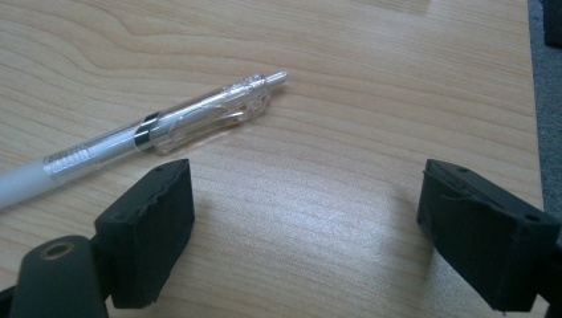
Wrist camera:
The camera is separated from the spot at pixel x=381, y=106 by 12 cm.
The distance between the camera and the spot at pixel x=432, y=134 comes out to 12 cm.
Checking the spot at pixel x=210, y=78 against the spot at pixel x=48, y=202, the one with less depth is the spot at pixel x=48, y=202.
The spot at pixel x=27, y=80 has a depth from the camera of 13 cm.
